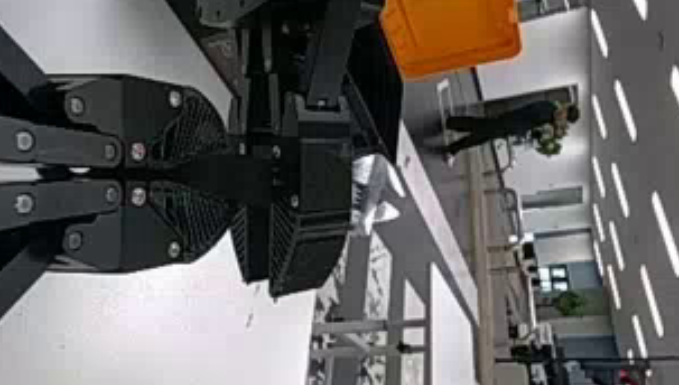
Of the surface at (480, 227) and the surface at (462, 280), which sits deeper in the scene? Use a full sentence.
As for the surface at (480, 227) and the surface at (462, 280), the farther away is the surface at (480, 227).

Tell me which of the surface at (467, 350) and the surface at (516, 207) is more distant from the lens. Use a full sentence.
Between the surface at (467, 350) and the surface at (516, 207), the object deeper in the scene is the surface at (516, 207).

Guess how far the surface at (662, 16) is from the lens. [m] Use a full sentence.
From where the picture was taken, the surface at (662, 16) is about 5.25 metres away.

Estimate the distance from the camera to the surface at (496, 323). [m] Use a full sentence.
The surface at (496, 323) is at a depth of 7.10 metres.

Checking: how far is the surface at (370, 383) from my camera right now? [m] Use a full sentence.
From the viewpoint of this photo, the surface at (370, 383) is 2.80 metres away.

